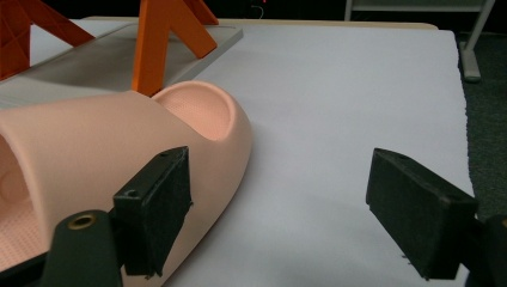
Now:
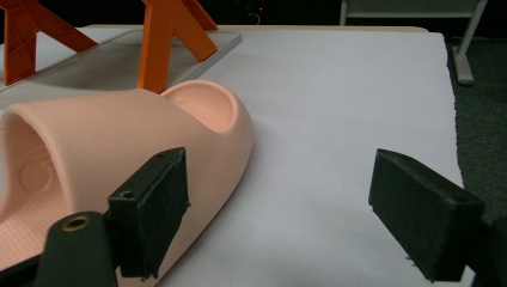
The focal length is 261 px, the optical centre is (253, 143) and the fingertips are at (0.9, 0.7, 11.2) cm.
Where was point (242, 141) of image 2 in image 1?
[239, 146]
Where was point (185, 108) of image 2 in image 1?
[179, 112]
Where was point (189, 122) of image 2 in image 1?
[181, 129]
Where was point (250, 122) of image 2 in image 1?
[248, 125]
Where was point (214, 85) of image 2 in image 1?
[211, 87]
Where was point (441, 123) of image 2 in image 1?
[449, 123]
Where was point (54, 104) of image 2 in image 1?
[33, 113]
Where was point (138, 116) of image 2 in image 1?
[125, 125]
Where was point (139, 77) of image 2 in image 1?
[134, 75]
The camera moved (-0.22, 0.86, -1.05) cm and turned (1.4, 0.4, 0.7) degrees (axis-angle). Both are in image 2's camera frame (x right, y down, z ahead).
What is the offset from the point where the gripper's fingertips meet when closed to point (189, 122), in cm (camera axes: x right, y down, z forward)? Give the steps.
In image 1: (181, 129)
Lens distortion: small
With the camera's turn undone = (181, 129) rotated by (-1.4, -0.4, -0.7) degrees = (179, 136)
Shift in y = 136 - 122 = 14 px
Pixels from centre = 136 - 143 = -7 px
Depth = (focal length × move down - pixels from centre × move ahead) / shift = (261 × 0.86 - (-7) × (-1.05)) / 14 = (224.46 - 7.35) / 14 = 217.11 / 14 = 15.5 cm
Right of the camera = (x - centre x) × depth / focal length = (189 - 253) × 15.5 / 261 = -3.8 cm
Down from the camera = (y - centre y) × depth / focal length = (122 - 143) × 15.5 / 261 = -1.2 cm
From the fingertips = (right, down, depth) - fingertips = (-3.8, -1.2, 15.5) - (0.9, 0.7, 11.2) = (-4.7, -1.9, 4.3) cm
Would closing now pinch that exact spot? no
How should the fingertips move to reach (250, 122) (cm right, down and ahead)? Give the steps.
In image 1: (248, 125)
Lens distortion: small
With the camera's turn undone = (248, 125) rotated by (-1.4, -0.4, -0.7) degrees = (246, 131)
Shift in y = 131 - 122 = 9 px, too small to triangulate
Estimated depth ≈ 19.0 cm
Right of the camera = (x - centre x) × depth / focal length = (250 - 253) × 19.0 / 261 = -0.2 cm
Down from the camera = (y - centre y) × depth / focal length = (122 - 143) × 19.0 / 261 = -1.5 cm
From the fingertips = (right, down, depth) - fingertips = (-0.2, -1.5, 19.0) - (0.9, 0.7, 11.2) = (-1.1, -2.2, 7.8) cm
Would closing now pinch that exact spot? no
